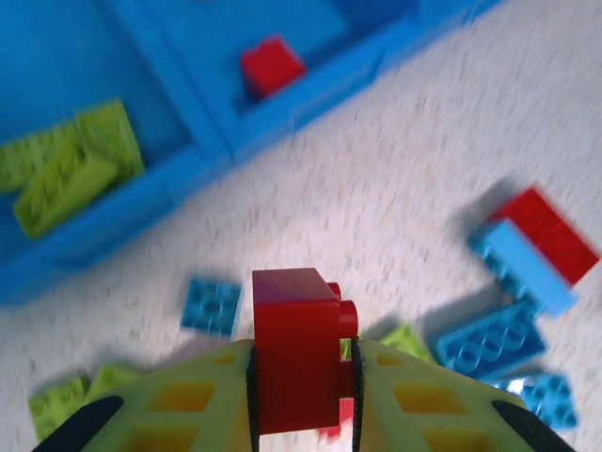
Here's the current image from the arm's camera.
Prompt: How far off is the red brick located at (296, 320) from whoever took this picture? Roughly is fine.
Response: around 3 in

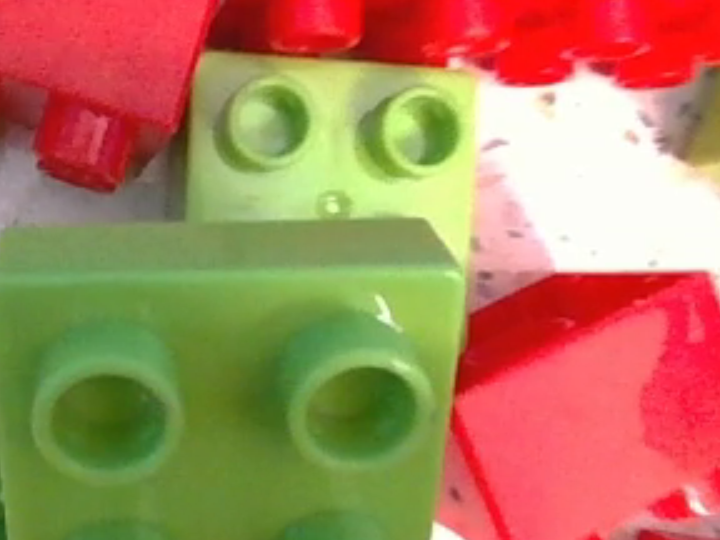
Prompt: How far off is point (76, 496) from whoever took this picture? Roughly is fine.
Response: around 3 in

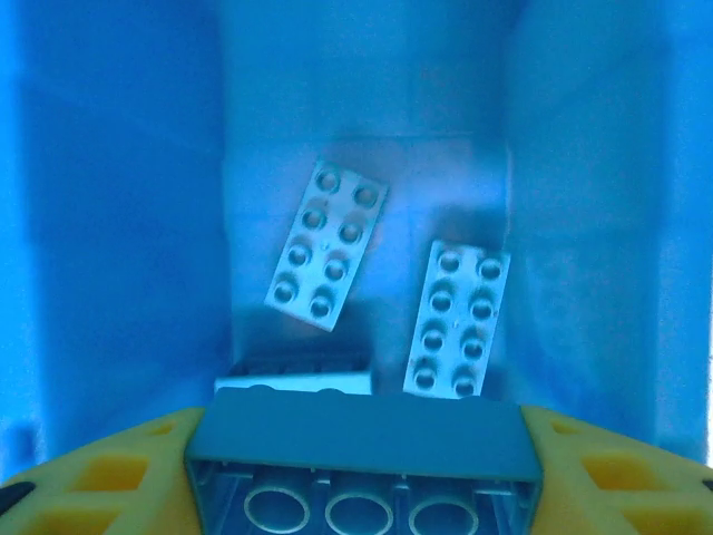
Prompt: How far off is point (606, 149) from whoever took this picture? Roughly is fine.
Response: around 4 in

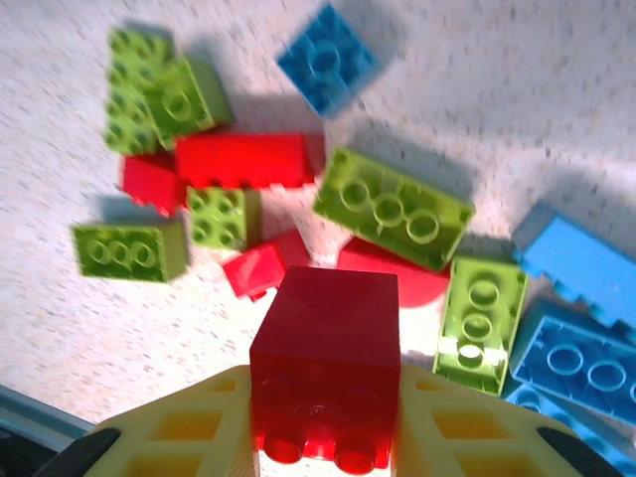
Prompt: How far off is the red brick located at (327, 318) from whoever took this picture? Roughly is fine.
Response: around 3 in

